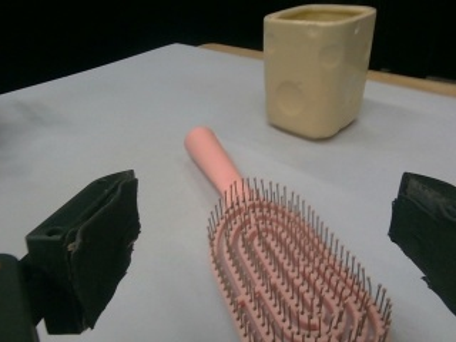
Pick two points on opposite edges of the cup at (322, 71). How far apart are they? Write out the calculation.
True size ≈ 9.7 cm
Edges: (264, 71), (366, 71)
Size in the image = 366 - 264 = 102 px
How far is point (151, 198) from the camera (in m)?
0.26
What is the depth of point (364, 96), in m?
0.38
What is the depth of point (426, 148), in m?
0.28
